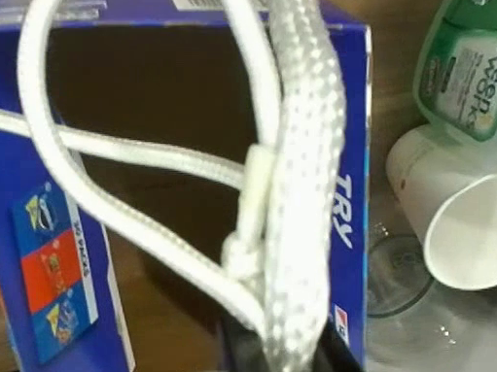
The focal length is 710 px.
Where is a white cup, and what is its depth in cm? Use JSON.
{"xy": [479, 209], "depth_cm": 46.0}
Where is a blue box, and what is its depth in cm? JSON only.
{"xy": [34, 219], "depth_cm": 33.1}
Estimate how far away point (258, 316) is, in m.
0.163
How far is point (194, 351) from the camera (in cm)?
56.8
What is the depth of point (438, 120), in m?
0.492
